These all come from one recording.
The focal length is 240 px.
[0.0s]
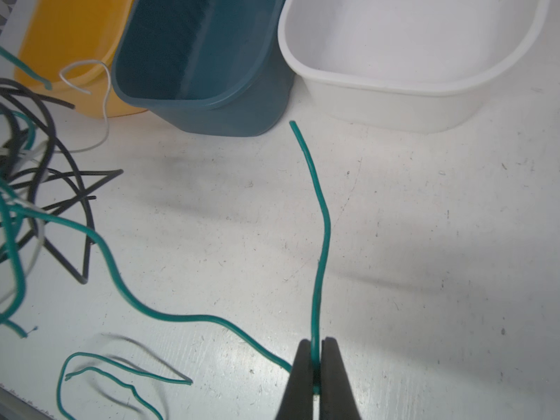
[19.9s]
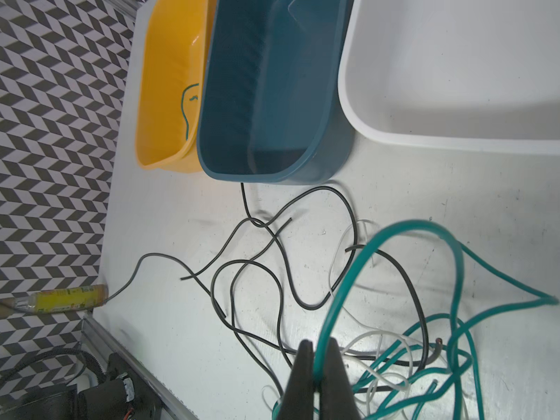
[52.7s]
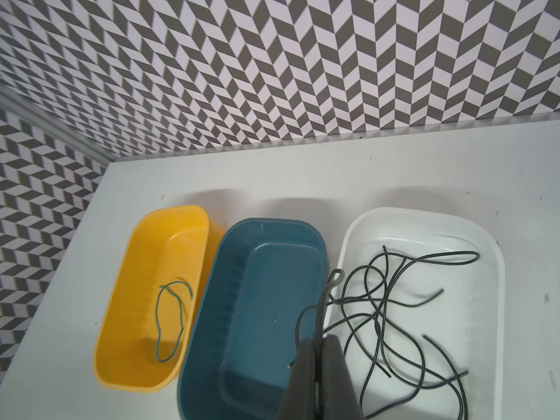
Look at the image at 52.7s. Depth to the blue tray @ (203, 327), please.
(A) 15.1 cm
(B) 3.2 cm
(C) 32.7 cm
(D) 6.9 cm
(C) 32.7 cm
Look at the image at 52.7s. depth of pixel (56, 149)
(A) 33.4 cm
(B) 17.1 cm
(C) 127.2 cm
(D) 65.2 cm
(D) 65.2 cm
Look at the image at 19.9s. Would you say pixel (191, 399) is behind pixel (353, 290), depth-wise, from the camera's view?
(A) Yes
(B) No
(A) Yes
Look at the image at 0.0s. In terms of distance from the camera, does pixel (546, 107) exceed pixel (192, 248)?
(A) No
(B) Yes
(A) No
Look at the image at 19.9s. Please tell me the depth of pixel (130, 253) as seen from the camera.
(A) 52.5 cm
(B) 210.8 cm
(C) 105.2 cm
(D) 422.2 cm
(A) 52.5 cm
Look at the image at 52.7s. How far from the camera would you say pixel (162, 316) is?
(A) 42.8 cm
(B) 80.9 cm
(A) 42.8 cm
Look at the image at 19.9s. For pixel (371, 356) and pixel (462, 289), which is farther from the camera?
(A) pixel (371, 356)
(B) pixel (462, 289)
(A) pixel (371, 356)
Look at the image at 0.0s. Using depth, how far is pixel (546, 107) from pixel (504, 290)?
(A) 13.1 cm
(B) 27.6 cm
(A) 13.1 cm
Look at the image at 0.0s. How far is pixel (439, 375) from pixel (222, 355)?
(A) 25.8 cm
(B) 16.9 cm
(B) 16.9 cm
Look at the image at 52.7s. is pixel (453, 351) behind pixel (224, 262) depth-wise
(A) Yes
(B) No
(B) No
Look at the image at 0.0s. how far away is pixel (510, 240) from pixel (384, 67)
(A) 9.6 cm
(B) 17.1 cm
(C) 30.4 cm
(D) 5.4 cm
(B) 17.1 cm
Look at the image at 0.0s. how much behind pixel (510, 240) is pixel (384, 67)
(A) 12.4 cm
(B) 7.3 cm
(B) 7.3 cm
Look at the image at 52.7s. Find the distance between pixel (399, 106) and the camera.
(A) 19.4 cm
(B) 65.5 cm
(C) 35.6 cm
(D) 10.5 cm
(C) 35.6 cm
